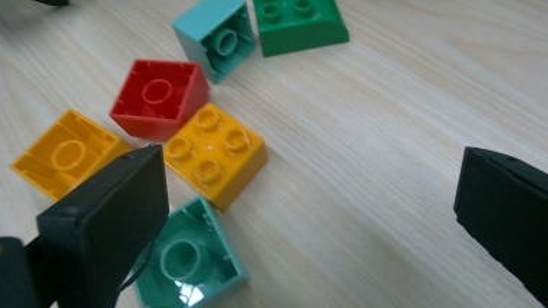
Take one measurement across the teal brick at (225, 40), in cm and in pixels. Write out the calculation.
Real size ~ 3.6 cm
Opposite edges: (194, 6), (243, 59)
Size in pixels = sqrt((243 - 194)**2 + (59 - 6)**2) = 72 px
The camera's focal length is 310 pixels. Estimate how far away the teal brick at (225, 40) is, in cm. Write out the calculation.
Depth = focal length * real size / size in pixels = 310 * 3.6 / 72 = 15.5 cm
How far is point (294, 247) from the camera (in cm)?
12.2
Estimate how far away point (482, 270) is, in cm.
11.4
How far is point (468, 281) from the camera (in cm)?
11.2
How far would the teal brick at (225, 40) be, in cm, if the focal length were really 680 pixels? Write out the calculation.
Depth = focal length * real size / size in pixels = 680 * 3.6 / 72 = 34.0 cm
